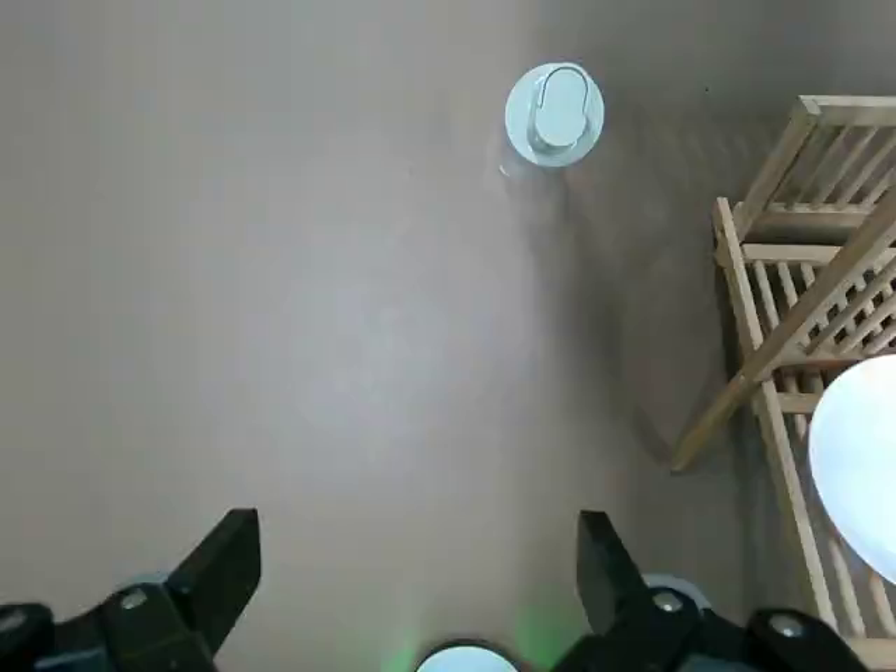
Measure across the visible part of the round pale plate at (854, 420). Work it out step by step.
Physical size ≈ 13.7 cm
Edges: (852, 368), (852, 548)
Size in pixels = 548 - 368 = 180 px
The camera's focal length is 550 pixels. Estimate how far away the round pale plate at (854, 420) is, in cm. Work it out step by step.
Depth = focal length * physical size / size in pixels = 550 * 13.7 / 180 = 41.9 cm
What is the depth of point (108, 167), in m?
0.567
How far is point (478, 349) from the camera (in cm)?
60.3
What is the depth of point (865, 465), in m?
0.416
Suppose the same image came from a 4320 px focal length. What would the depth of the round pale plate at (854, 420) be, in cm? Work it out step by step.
Depth = focal length * physical size / size in pixels = 4320 * 13.7 / 180 = 328.8 cm
